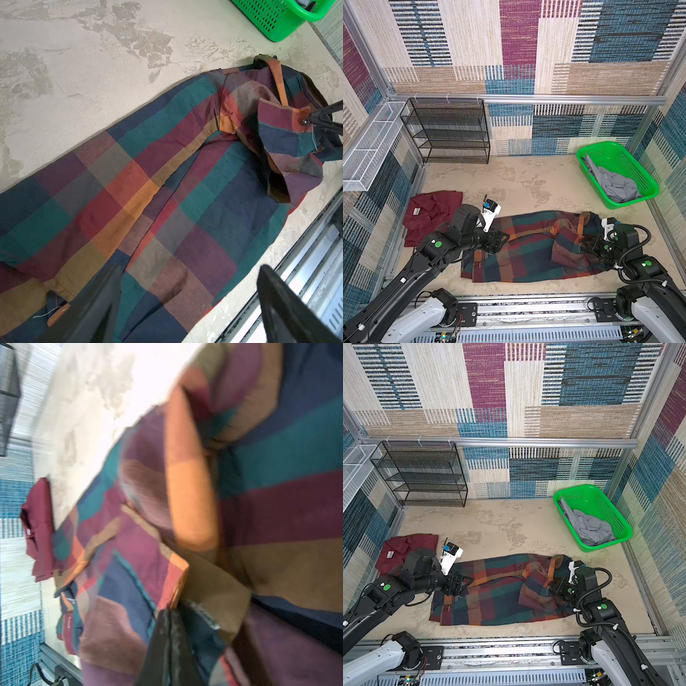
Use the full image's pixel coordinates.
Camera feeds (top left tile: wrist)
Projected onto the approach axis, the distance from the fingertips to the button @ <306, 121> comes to 253 mm.
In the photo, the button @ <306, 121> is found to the right of the gripper.
